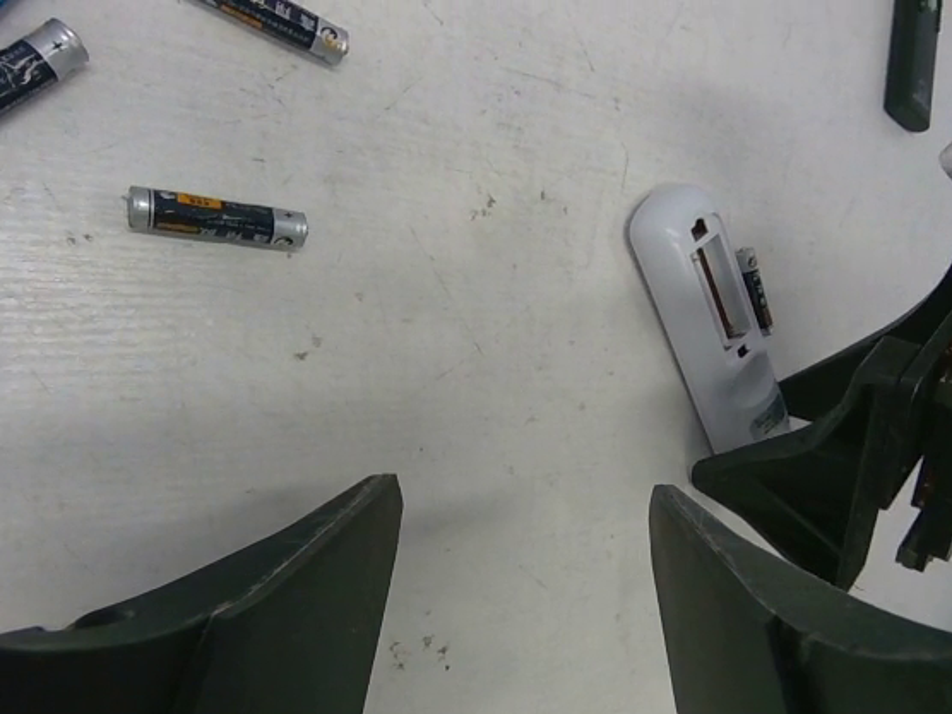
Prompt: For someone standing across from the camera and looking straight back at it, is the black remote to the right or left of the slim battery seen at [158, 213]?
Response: left

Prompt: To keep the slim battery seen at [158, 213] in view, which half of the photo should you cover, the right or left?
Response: right

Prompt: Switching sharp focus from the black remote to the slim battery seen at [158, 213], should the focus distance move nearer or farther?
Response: nearer

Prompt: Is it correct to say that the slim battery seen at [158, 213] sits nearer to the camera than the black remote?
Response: yes

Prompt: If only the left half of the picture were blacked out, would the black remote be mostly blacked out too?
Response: no

